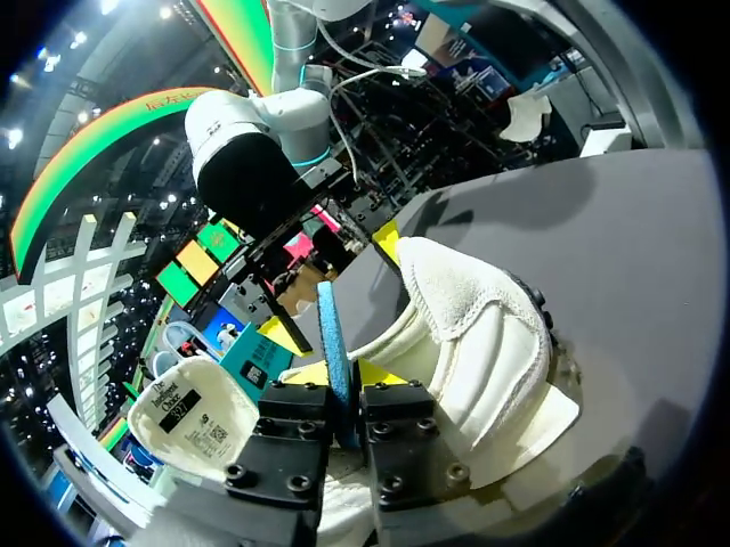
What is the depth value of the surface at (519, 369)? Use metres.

0.068 metres

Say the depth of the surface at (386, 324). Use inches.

13.2 inches

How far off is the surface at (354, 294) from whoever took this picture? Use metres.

0.583 metres

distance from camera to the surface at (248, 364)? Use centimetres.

43.4 centimetres

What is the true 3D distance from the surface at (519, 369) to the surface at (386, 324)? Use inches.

10.7 inches

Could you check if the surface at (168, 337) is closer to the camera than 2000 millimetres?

no

